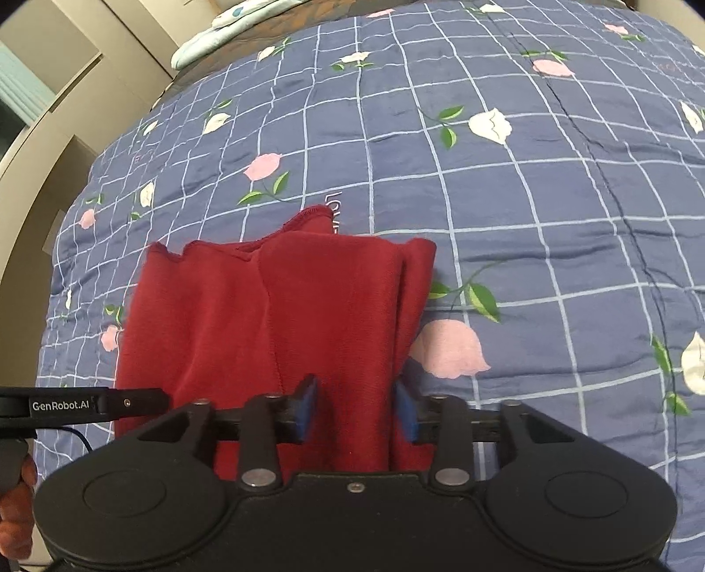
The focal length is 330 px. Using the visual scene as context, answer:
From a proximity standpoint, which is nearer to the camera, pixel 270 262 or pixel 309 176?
pixel 270 262

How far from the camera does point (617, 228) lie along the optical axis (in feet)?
0.64

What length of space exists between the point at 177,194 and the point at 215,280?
261 mm

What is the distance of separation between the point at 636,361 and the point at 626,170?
0.18m

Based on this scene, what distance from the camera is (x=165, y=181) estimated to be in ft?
1.39

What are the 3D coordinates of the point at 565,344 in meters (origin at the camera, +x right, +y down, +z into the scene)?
(0.136, 0.027, 0.184)

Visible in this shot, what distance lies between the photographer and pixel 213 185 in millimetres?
381

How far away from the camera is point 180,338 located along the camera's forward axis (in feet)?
0.73

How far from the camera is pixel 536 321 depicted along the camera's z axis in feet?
0.65

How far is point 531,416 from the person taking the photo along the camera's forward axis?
0.08m

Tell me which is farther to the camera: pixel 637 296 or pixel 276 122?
pixel 276 122

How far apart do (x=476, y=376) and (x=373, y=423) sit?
8.5 centimetres

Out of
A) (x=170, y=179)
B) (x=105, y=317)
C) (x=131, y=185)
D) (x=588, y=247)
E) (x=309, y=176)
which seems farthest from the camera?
(x=131, y=185)

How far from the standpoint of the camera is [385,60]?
354 mm

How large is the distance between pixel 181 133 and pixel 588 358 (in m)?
0.64

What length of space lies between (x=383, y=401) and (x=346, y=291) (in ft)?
0.23

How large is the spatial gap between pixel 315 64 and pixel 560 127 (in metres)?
0.36

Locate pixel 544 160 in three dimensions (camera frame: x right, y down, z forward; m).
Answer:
(0.165, -0.125, 0.237)

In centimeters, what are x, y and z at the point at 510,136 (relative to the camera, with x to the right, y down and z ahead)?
(14.3, -15.6, 25.7)

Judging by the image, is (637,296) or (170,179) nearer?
(637,296)

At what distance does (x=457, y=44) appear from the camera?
32.5 centimetres

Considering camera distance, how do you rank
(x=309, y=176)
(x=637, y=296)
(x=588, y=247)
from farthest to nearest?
(x=309, y=176)
(x=588, y=247)
(x=637, y=296)

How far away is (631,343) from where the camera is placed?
165mm
